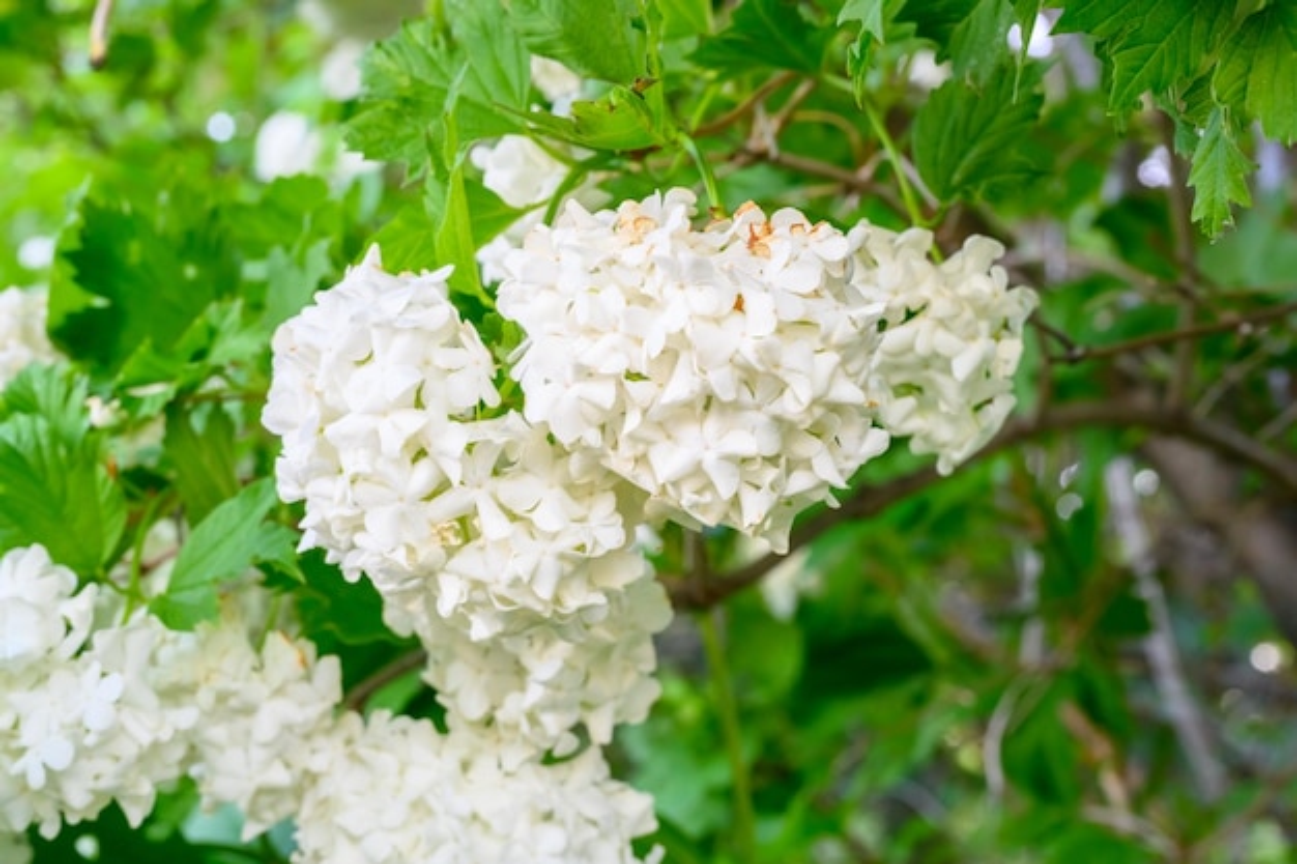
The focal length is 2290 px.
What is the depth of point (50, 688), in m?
0.484
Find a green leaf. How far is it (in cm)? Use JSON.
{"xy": [137, 274], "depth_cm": 58.1}
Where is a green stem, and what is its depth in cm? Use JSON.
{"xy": [887, 150], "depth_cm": 49.2}
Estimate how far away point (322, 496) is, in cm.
42.9
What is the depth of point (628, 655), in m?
0.499
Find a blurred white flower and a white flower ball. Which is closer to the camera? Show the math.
Blurred white flower: pixel (941, 340), depth: about 46.9 cm
White flower ball: pixel (699, 355), depth: about 40.7 cm
Comparison: 40.7 < 46.9
Answer: white flower ball
